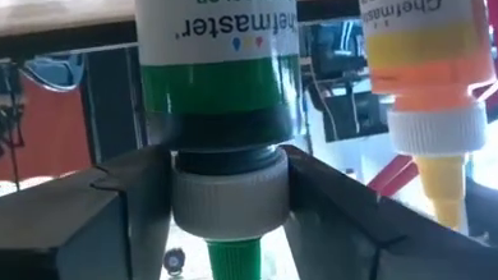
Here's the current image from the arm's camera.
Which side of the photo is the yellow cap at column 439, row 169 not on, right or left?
left

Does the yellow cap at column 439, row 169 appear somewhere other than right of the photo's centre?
no

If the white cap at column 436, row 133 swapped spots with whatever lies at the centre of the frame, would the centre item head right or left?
right

